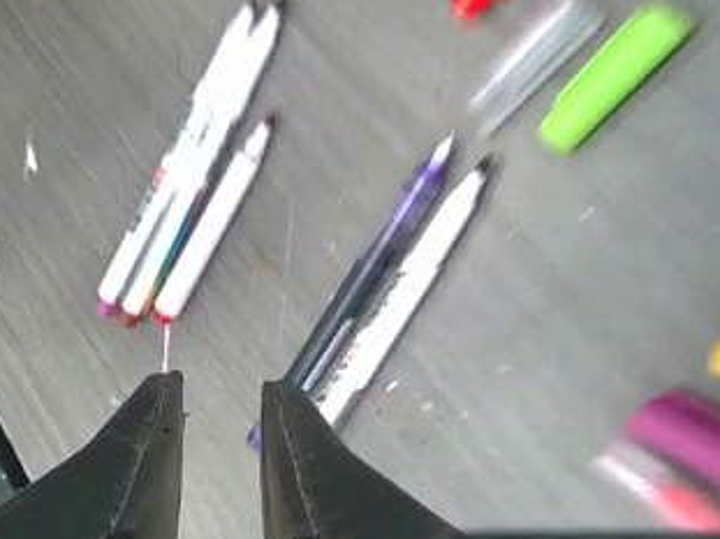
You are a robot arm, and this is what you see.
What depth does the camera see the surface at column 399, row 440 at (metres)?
Roughly 0.283m.
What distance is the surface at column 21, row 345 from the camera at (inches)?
Roughly 15.1in.
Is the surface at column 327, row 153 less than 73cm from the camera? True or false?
True.
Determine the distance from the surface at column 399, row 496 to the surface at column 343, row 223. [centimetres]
Roughly 20.2cm.
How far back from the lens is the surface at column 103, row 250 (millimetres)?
Roughly 354mm.
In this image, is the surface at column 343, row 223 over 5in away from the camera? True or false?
True.
